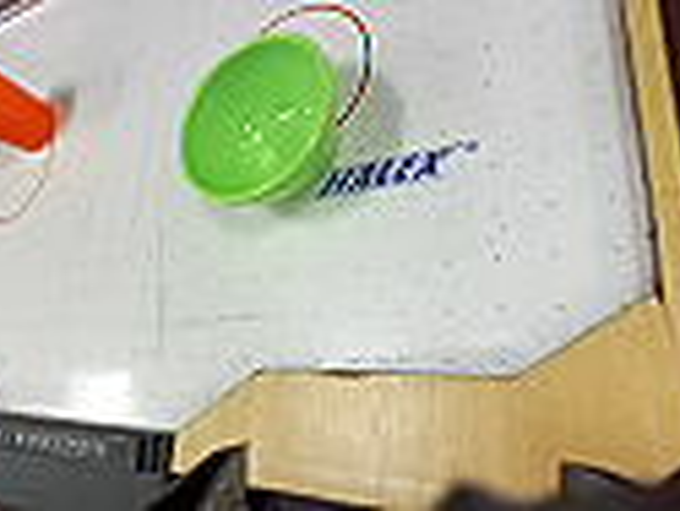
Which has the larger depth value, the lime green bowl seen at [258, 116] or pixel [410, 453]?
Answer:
My answer is the lime green bowl seen at [258, 116].
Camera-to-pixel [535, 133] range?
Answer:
Maybe 25.8 centimetres.
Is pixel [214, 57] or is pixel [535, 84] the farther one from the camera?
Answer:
Pixel [214, 57] is further.
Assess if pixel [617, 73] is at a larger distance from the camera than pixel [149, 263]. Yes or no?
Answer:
No
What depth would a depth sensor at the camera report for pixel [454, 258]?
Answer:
That's 26.1 centimetres.
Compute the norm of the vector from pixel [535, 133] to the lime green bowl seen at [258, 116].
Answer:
It's about 17.9 centimetres.
